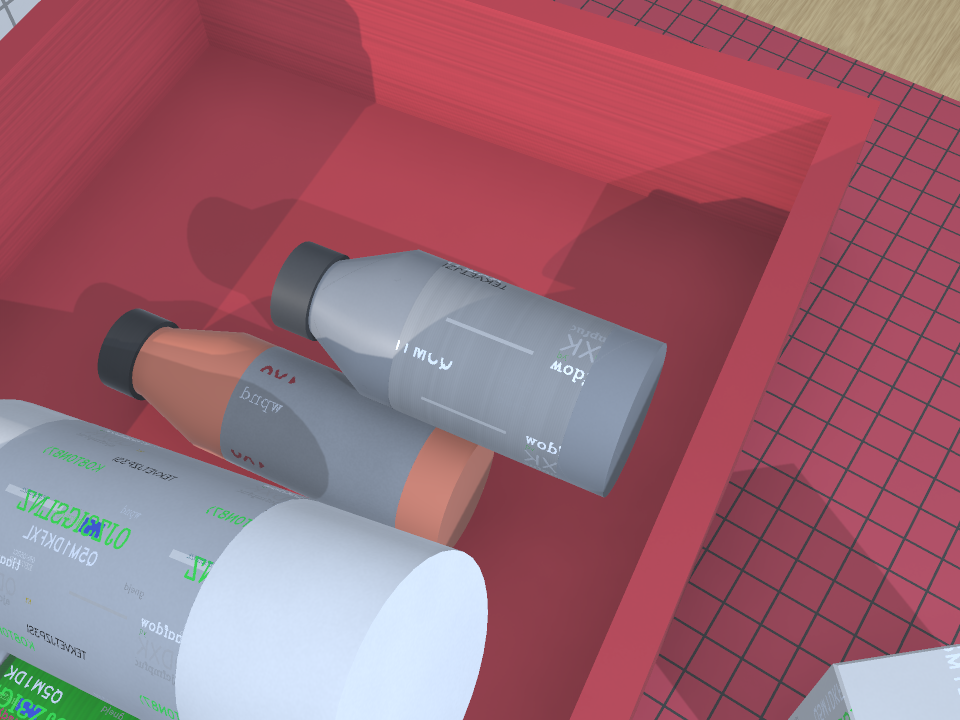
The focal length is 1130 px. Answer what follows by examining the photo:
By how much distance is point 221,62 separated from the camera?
510 millimetres

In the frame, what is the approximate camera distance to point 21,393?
1.372ft

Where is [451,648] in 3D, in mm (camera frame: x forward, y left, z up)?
(250, 6, -64)

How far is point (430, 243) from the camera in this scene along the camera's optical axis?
45.2 centimetres

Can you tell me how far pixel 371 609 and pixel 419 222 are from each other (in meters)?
0.260

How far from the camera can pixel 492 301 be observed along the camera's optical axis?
1.102 ft

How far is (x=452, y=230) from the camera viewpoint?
45.6cm

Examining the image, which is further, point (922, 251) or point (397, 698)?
point (922, 251)

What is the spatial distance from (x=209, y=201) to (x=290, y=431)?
0.146 metres

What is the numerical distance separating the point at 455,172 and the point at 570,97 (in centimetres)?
6.1

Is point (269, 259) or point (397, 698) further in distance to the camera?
point (269, 259)

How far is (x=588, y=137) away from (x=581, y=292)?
64mm

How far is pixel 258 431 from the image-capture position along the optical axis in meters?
0.365

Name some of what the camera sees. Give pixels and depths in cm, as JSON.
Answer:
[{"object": "bottle", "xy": [297, 424], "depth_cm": 36.2}]

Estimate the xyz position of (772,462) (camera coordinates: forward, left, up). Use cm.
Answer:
(40.1, -10.4, -3.6)

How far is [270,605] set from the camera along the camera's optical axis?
22.6 cm

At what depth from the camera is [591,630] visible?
36.6 centimetres

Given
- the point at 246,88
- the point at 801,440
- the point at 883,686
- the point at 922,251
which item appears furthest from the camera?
the point at 246,88
